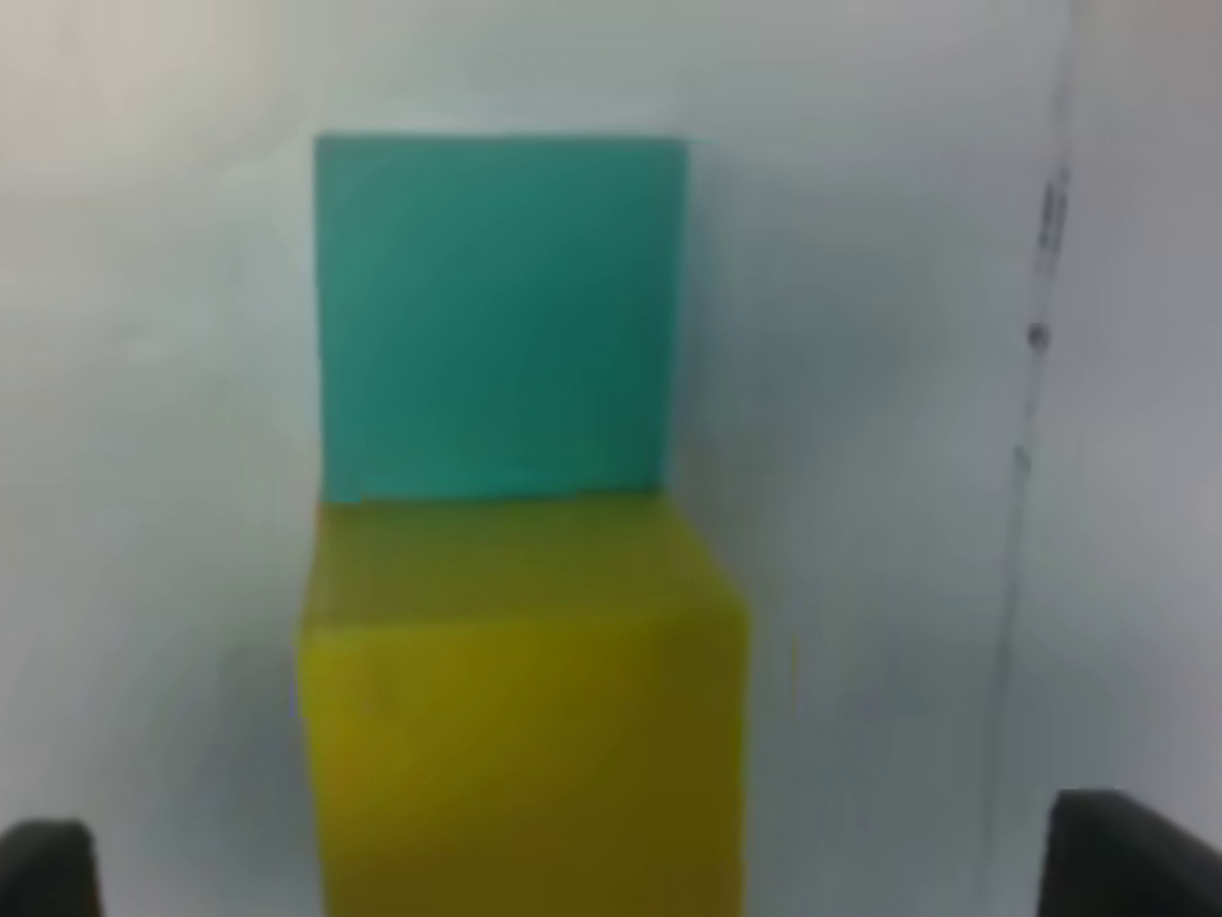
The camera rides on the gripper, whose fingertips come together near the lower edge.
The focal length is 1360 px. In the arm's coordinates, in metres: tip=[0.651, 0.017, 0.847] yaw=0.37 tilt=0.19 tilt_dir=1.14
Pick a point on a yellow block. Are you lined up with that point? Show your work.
Yellow block: pixel (528, 761)
Where the gripper would land: (514, 818)
Offset right in the picture ≈ 0.001 m
Offset up in the picture ≈ 0.005 m
Picture right, in the arm's axes = (cos(yaw), sin(yaw)) = (cos(0.37), sin(0.37)) = (0.932, 0.362)
Picture up, in the arm's axes = (-sin(yaw), cos(yaw)) = (-0.362, 0.932)
Move = offset right · picture right + offset up · picture up = 0.001 · (0.932, 0.362) + 0.005 · (-0.362, 0.932) = (-0.001, 0.005) m
New position = tip + move = (0.651, 0.017) + (-0.001, 0.005) = (0.650, 0.022) m
Length of the move = √((-0.001)² + 0.005²) = 0.005 m
Lined up (within 0.02 m)? 0.005 < 0.02, so yes
